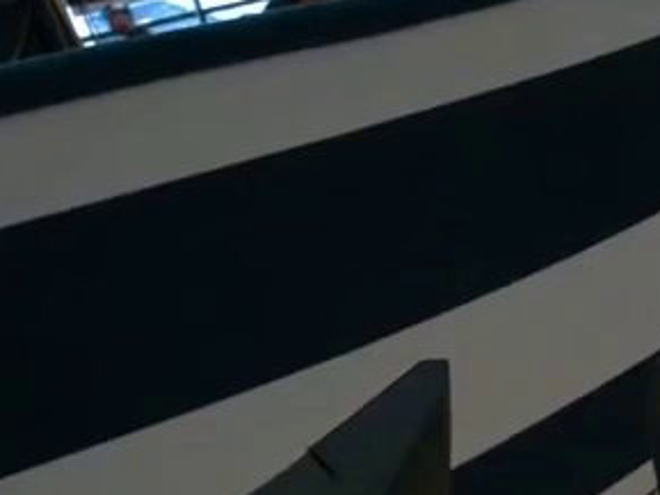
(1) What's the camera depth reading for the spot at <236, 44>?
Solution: 19.2 cm
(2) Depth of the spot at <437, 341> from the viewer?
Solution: 24.1 cm
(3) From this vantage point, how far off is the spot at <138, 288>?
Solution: 20.8 cm
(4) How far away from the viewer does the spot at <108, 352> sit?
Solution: 21.1 cm
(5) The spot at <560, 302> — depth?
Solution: 25.3 cm
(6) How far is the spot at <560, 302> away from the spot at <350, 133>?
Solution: 10.1 cm
